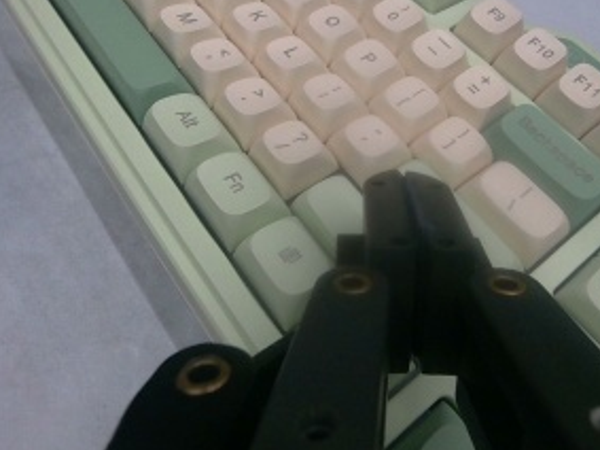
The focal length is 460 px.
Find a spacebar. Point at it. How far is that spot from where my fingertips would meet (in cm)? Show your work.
Where the fingertips would meet: pixel (396, 214), depth ≈ 11.0 cm
Spacebar: pixel (132, 62), depth ≈ 12.6 cm
Ahead = object depth - fingertip depth = 12.6 - 11.0 = 1.6 cm
Right of the fingertips ≈ -7.2 cm
Down from the fingertips ≈ -4.2 cm
Total distance = √(ahead² + right² + down²) = √(1.6² + (-7.2)² + (-4.2)²) = 8.5 cm
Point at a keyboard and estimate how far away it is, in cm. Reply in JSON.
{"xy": [272, 73], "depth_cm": 13.4}
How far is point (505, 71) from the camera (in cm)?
14.6
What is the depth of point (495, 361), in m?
0.06
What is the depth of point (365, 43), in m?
0.14
